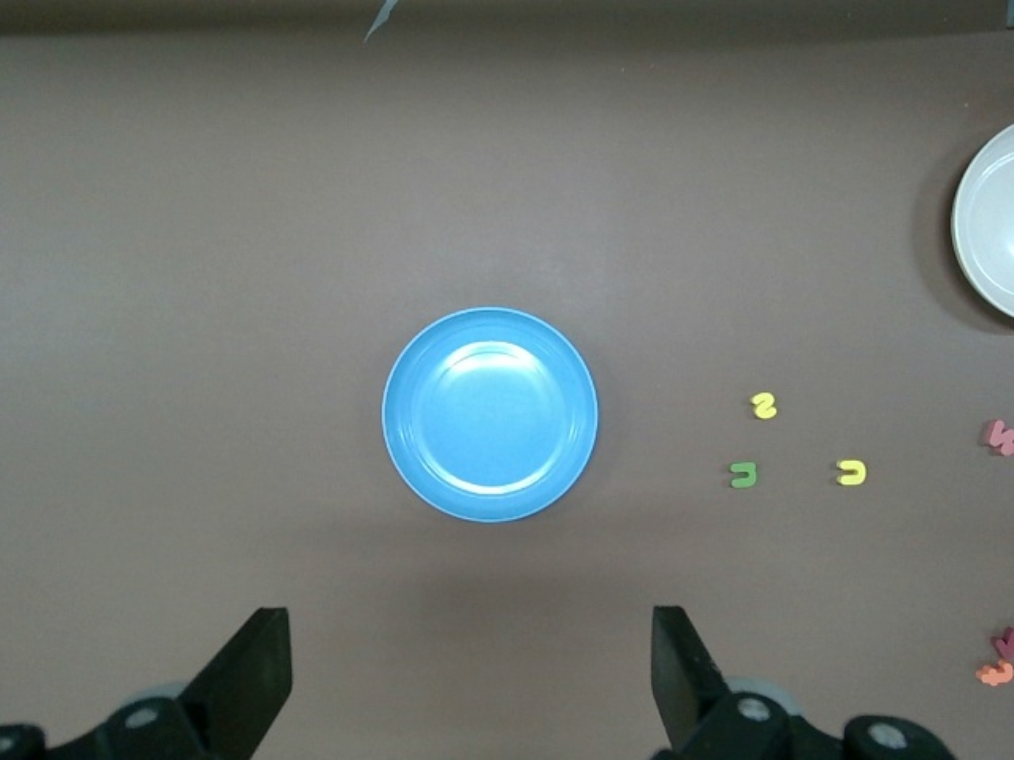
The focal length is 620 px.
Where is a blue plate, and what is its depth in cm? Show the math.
Pixel: (491, 404)
Endpoints: (382, 414), (596, 414)
Apparent span = 596 − 382 = 214 px
Real span ≈ 19.7 cm
Depth = focal length × real span ÷ apparent span = 620 × 19.7 ÷ 214 = 57.1 cm
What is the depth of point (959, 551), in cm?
58.5
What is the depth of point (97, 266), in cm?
58.9
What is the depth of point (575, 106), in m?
0.582
